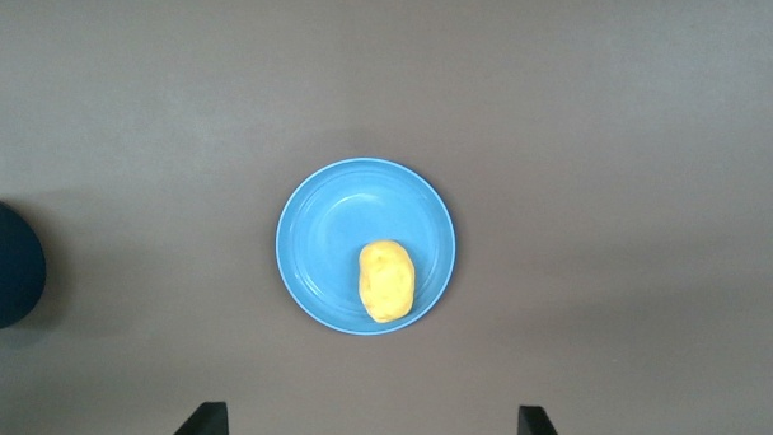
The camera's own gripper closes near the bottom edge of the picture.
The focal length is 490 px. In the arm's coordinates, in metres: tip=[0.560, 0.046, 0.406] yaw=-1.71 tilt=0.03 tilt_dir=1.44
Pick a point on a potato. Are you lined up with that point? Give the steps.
Potato: at (385, 265)
Spot straight below the gripper: (406, 249)
Error right in the image ≈ -0.021 m
Error up in the image ≈ -0.013 m
Image right, in the arm's axes = (cos(yaw), sin(yaw)) = (cos(-1.71), sin(-1.71)) = (-0.139, -0.990)
Image up, in the arm's axes = (-sin(yaw), cos(yaw)) = (0.990, -0.139)
Move = error right × image right + error up × image up = -0.021 × (-0.139, -0.990) + (-0.013) × (0.990, -0.139) = (-0.010, 0.023) m
Target = tip + move = (0.560, 0.046) + (-0.010, 0.023) = (0.550, 0.069) m
Distance to move = √((-0.010)² + 0.023²) = 0.025 m
Lined up (within 0.02 m)? 0.025 ≥ 0.02, so no
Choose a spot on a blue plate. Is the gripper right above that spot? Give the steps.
Blue plate: at (354, 202)
Spot straight below the gripper: (406, 249)
Error right in the image ≈ -0.058 m
Error up in the image ≈ 0.052 m
Image right, in the arm's axes = (cos(yaw), sin(yaw)) = (cos(-1.71), sin(-1.71)) = (-0.139, -0.990)
Image up, in the arm's axes = (-sin(yaw), cos(yaw)) = (0.990, -0.139)
Move = error right × image right + error up × image up = -0.058 × (-0.139, -0.990) + 0.052 × (0.990, -0.139) = (0.060, 0.050) m
Target = tip + move = (0.560, 0.046) + (0.060, 0.050) = (0.620, 0.096) m
Distance to move = √(0.060² + 0.050²) = 0.078 m
Lined up (within 0.02 m)? 0.078 ≥ 0.02, so no
